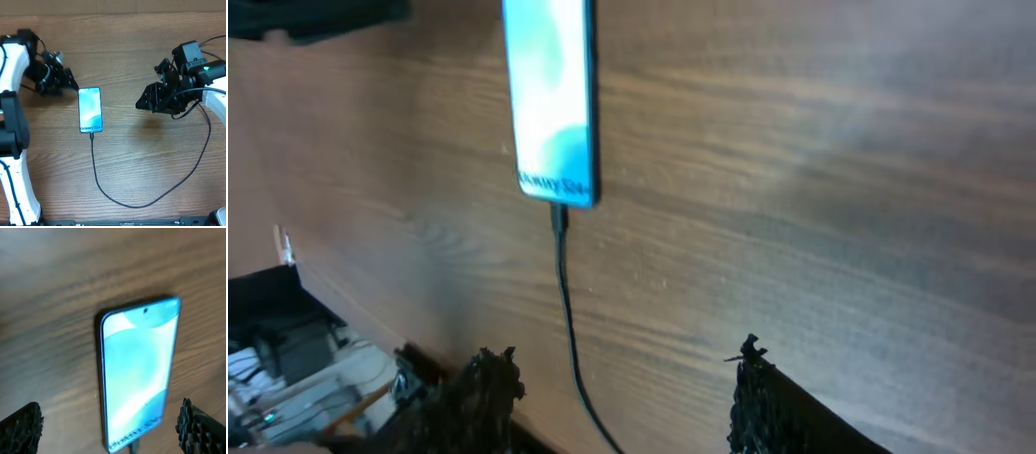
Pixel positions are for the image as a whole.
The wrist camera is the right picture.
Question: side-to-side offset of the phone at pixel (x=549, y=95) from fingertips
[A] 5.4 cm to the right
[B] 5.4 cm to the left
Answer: B

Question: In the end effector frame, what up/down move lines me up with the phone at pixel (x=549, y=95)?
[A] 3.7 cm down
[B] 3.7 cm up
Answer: B

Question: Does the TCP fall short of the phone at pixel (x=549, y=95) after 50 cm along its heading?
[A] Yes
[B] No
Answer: B

